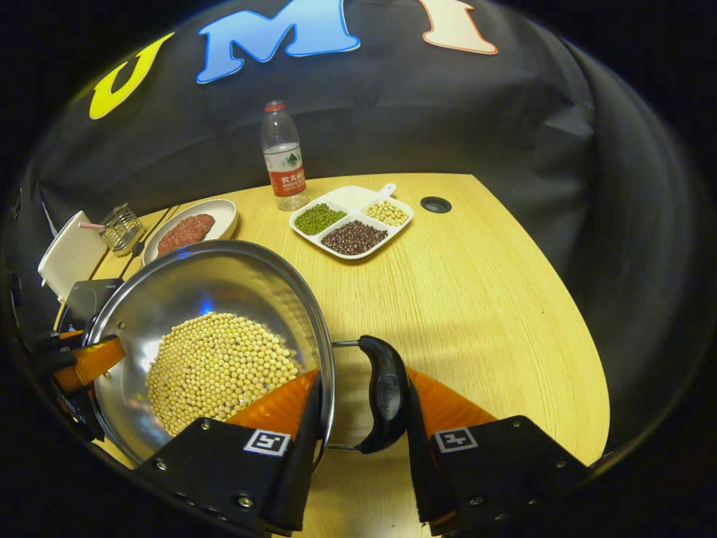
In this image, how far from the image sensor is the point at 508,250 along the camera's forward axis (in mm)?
298

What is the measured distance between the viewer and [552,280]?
0.829 ft

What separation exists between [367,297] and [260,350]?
13.0 cm

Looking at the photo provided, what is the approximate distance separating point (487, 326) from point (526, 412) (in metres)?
0.12

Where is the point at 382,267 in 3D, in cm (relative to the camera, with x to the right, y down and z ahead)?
(3.0, -0.2, 29.1)

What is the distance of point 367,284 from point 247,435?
0.23 meters

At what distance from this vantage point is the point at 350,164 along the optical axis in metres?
0.48

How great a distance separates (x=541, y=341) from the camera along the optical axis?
7.72 inches

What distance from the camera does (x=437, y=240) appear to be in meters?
0.32

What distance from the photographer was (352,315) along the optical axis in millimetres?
246

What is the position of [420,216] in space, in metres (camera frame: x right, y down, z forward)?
(0.098, -0.096, 0.365)

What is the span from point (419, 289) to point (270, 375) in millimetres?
185

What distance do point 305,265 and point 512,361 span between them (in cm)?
27.7

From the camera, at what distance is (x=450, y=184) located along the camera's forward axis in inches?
17.65

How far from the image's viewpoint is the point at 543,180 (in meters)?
0.42

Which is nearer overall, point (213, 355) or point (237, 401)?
point (237, 401)

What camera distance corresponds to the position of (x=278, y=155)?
12.62 inches

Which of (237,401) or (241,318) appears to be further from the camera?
(241,318)

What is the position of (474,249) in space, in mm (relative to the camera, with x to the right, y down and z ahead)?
(161, -31, 304)

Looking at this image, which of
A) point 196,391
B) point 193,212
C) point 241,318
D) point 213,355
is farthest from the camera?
point 193,212

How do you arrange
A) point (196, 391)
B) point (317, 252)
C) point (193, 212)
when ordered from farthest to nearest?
point (193, 212) > point (317, 252) > point (196, 391)

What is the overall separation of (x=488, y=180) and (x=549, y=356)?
0.47 metres

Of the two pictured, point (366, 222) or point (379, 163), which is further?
point (379, 163)
